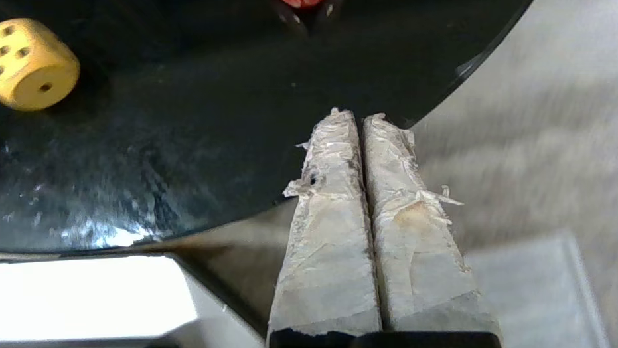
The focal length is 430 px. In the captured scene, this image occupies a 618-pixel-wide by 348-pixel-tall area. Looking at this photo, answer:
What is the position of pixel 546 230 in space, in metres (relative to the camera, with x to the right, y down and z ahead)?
(0.384, 0.091, 0.685)

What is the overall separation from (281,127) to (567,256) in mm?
582

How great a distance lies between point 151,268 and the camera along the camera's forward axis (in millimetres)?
555

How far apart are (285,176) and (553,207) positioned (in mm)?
560

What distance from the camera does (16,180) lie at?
343 millimetres

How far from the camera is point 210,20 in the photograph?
344 mm

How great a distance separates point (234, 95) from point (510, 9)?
0.222m

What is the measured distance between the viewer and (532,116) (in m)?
0.711

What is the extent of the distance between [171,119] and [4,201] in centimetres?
14.7

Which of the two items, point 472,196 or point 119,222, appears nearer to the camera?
point 119,222

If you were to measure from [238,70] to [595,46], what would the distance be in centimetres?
68.4

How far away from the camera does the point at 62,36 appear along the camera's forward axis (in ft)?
1.175

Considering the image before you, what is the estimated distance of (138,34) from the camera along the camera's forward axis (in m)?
0.350

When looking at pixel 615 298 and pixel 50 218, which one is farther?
pixel 615 298

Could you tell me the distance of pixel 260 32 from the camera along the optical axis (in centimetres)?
33.8

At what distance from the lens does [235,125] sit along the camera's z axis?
0.328m

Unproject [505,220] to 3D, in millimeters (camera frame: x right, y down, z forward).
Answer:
(321, 75, 695)

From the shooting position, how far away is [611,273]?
0.664m

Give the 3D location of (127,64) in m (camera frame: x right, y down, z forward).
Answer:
(-0.148, -0.089, 0.347)

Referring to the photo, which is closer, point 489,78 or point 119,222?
point 119,222

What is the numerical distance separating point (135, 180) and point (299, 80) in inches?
5.78
